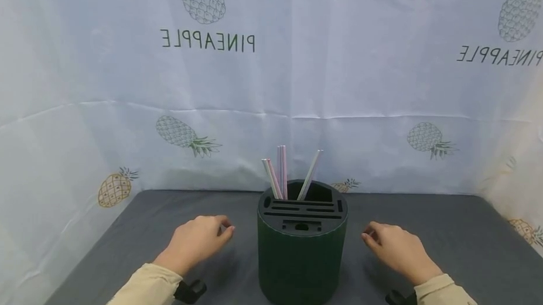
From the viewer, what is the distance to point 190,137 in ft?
2.216

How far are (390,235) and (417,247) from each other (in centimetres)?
4.6

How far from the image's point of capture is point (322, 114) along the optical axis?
0.589 meters

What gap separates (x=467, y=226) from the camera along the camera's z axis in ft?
2.104

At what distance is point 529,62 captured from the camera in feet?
1.698

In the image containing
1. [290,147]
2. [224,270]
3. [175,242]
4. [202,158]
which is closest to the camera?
[175,242]

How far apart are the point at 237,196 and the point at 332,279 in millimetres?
373

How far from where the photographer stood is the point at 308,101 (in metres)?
0.576

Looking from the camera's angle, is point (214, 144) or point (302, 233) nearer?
point (302, 233)

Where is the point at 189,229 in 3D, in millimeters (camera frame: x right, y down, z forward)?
(-135, 143, 470)

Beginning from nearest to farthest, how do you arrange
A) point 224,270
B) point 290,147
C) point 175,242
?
point 175,242 → point 224,270 → point 290,147

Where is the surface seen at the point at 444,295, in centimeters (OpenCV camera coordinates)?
(24.6, 22.7, 35.7)

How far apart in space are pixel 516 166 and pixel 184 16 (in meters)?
0.872

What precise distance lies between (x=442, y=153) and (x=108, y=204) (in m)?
0.925

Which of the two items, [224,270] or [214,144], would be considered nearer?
[224,270]

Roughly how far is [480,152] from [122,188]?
0.987 m

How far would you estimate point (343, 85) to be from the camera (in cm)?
56.3

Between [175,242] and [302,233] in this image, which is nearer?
[302,233]

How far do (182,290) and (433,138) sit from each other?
0.657 meters

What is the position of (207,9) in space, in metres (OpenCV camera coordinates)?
(-0.118, -0.295, 0.519)

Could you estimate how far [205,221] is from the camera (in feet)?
1.603

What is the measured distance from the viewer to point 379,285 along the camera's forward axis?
1.699ft

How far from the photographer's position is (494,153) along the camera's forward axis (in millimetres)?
647
